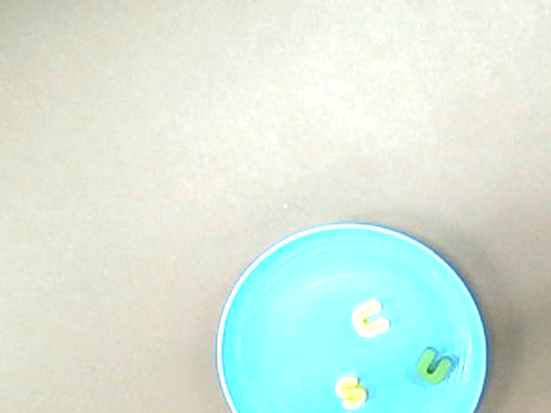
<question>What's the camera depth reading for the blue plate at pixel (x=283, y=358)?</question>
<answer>0.545 meters</answer>
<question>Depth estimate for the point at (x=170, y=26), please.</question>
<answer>0.549 meters</answer>
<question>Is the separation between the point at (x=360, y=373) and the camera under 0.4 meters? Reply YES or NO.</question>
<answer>NO</answer>
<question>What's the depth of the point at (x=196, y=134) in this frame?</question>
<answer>0.550 meters</answer>
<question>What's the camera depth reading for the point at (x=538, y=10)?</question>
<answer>0.501 meters</answer>
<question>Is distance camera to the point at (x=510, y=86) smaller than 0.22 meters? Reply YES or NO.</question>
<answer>NO</answer>
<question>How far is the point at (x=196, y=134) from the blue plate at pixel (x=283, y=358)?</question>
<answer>0.177 meters</answer>
